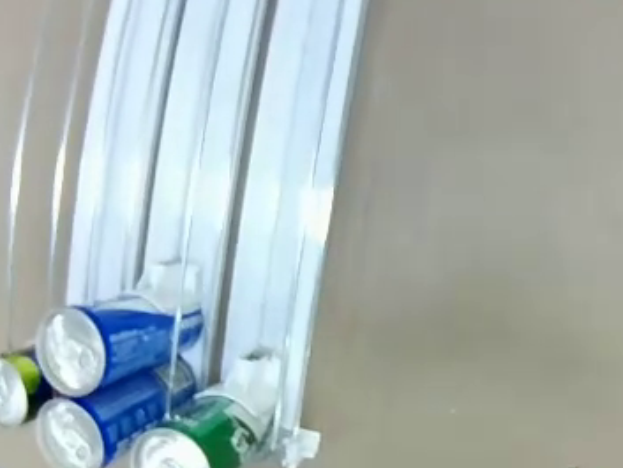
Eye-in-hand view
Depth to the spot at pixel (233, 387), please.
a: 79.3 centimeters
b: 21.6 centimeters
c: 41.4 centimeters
c
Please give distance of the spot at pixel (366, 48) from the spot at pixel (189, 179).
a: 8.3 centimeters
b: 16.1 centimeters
b
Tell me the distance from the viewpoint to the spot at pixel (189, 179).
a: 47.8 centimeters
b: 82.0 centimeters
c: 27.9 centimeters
a
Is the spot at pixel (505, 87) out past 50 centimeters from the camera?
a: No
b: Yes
a
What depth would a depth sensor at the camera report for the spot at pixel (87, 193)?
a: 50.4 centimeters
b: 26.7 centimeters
a
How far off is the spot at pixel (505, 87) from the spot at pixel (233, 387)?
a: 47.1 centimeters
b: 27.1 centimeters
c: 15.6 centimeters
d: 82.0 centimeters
b
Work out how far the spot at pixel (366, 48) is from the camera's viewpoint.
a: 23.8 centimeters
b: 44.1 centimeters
b
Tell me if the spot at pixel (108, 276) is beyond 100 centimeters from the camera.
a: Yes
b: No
b
